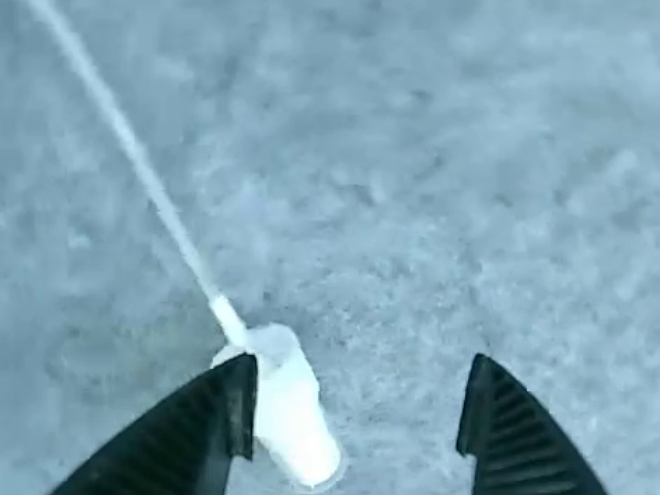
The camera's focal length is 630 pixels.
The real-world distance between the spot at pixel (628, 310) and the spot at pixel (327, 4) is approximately 10.0cm.
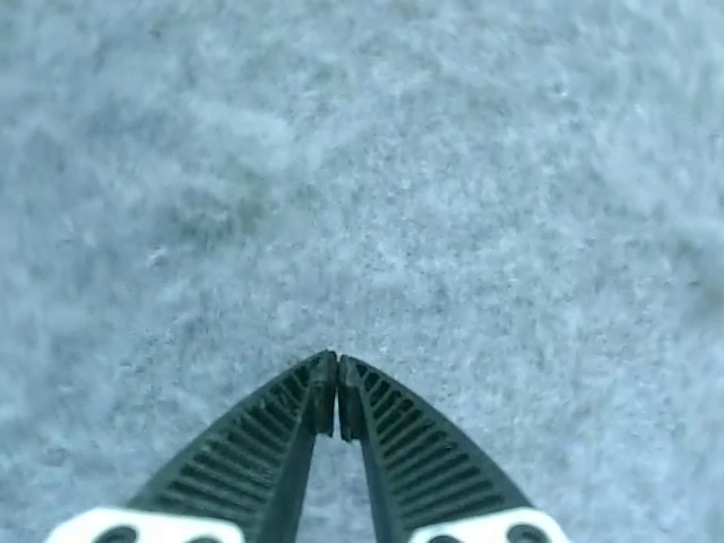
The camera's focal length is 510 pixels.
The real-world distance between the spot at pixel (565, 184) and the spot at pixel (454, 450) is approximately 8.3cm.
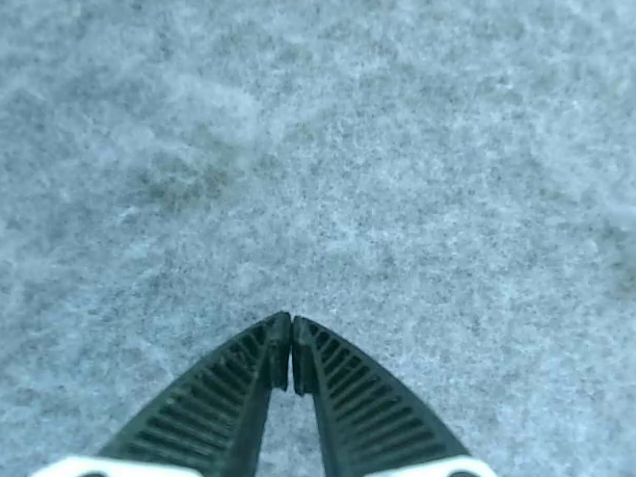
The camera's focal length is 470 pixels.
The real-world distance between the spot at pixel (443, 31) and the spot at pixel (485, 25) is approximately 1.4cm.
